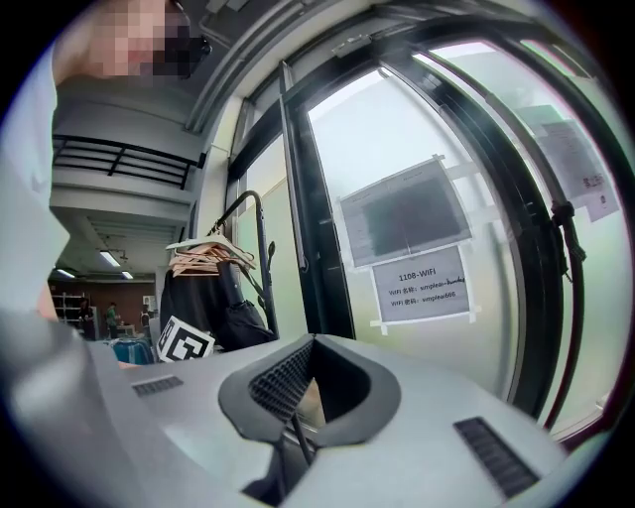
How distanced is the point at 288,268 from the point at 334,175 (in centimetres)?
53.6

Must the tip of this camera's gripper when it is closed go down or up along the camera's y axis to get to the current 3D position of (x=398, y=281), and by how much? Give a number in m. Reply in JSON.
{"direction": "down", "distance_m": 0.028}

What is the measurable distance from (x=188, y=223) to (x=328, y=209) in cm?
169.3

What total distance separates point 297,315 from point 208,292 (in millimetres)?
565

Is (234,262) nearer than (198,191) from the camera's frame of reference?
Yes

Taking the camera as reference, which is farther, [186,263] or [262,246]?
[186,263]

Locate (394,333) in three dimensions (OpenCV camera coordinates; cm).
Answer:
(27.3, 27.0, 46.1)

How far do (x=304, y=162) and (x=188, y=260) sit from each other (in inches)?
29.51

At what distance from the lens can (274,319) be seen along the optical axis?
1.232 ft

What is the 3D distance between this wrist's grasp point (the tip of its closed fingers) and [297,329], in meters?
0.73

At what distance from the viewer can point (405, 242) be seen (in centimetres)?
46.1

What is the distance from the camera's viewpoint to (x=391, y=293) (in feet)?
1.57

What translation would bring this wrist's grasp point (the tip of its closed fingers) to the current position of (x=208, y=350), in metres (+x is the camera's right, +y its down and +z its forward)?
(-0.151, 0.083, 0.062)

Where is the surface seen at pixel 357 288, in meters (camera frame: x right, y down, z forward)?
(0.156, 0.119, 0.558)

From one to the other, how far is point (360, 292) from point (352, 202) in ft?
1.18

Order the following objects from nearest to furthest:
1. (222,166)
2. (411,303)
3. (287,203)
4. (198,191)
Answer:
1. (411,303)
2. (287,203)
3. (198,191)
4. (222,166)

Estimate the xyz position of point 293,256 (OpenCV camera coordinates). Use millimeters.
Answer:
(-129, -5, 796)

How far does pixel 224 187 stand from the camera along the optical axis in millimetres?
1301

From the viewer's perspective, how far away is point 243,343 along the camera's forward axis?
0.23 m

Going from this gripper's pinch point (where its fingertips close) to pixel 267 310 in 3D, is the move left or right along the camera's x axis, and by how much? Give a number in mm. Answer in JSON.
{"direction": "left", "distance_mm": 126}

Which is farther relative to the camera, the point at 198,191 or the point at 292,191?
the point at 198,191

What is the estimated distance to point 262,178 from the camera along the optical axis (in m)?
1.13

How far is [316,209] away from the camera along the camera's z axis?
2.232 ft

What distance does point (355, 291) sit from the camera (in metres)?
0.56

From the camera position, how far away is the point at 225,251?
2.139ft

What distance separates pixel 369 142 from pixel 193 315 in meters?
1.21

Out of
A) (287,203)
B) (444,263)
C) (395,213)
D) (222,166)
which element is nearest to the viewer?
(444,263)
